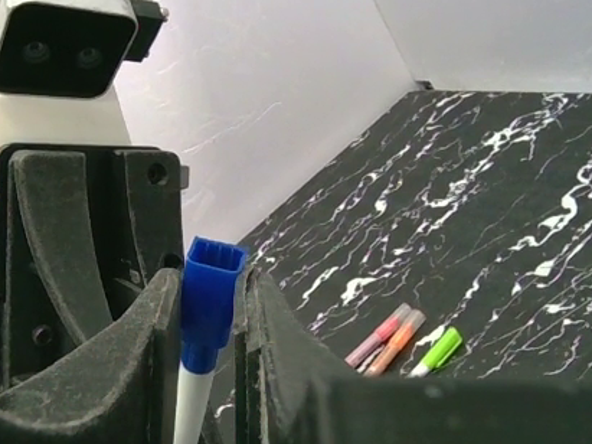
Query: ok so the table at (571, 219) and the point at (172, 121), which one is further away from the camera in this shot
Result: point at (172, 121)
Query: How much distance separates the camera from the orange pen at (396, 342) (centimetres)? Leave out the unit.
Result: 54.9
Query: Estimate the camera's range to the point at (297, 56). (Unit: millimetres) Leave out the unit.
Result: 900
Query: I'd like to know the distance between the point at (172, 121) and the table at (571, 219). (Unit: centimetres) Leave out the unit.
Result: 49.7
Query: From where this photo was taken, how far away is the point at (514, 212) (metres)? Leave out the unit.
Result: 0.623
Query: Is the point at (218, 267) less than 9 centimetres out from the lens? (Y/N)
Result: N.
